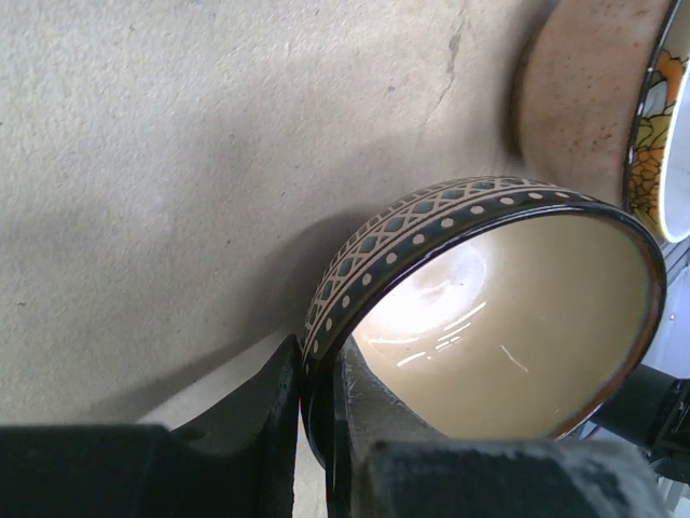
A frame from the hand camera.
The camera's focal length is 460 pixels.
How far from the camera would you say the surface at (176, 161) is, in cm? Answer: 11.7 centimeters
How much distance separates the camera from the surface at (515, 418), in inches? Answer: 6.7 inches
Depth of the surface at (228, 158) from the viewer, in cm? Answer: 12.7 centimeters
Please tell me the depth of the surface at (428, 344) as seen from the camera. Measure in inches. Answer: 7.0 inches
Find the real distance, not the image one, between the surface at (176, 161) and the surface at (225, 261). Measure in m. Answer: 0.033 meters
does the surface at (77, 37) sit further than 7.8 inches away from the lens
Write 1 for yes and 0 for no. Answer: 0
